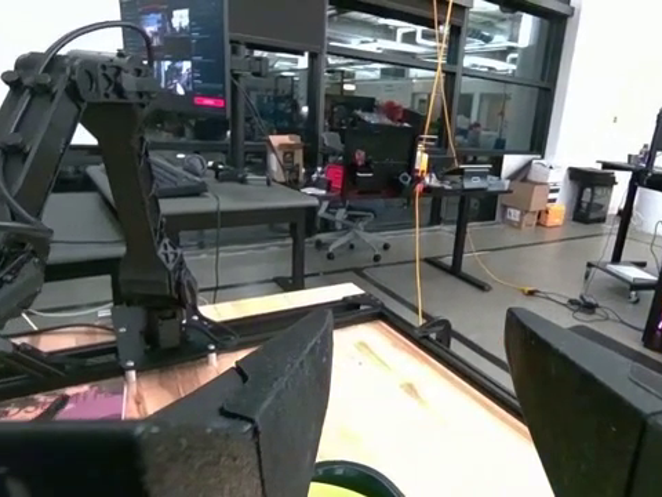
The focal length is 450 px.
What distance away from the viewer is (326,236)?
13.907 ft

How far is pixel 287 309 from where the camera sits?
84.9 centimetres

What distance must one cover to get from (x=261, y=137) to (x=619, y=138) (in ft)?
14.103

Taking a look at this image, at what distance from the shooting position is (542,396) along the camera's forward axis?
0.082m

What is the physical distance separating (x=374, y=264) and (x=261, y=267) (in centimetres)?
97.6

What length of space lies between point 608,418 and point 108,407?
622 mm

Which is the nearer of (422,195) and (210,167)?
(210,167)

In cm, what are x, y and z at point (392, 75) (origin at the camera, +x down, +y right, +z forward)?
(-180.5, 64.8, 460.6)

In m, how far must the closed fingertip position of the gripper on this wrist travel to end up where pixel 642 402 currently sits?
0.054

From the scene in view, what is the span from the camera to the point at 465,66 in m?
5.023

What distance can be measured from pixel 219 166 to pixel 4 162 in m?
1.114

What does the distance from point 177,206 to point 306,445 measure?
106.8 centimetres

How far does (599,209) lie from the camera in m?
5.538

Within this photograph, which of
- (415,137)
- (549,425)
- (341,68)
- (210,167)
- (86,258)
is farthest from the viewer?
(341,68)

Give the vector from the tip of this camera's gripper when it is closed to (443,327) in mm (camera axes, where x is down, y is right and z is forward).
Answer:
(121, 176, 665)

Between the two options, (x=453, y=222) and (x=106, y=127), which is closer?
(x=106, y=127)

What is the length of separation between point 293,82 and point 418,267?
6.192ft

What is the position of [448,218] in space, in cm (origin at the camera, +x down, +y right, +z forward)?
(-36.5, 145.6, 536.9)

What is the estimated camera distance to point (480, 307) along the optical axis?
3161 mm

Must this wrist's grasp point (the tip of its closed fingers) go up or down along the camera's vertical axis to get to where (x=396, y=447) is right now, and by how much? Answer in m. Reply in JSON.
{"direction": "down", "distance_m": 0.217}

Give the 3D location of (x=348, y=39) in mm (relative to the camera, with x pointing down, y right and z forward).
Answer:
(-2037, 177, 4348)

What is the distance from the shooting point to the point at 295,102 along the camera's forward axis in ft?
12.377

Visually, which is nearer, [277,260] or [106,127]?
[106,127]

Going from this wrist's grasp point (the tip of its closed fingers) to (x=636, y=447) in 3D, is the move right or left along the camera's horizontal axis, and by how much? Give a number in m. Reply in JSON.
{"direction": "right", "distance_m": 0.018}

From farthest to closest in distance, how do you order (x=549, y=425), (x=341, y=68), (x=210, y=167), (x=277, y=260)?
(x=341, y=68) > (x=277, y=260) > (x=210, y=167) > (x=549, y=425)

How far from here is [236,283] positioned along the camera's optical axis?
3191 millimetres

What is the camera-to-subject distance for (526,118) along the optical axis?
5545 millimetres
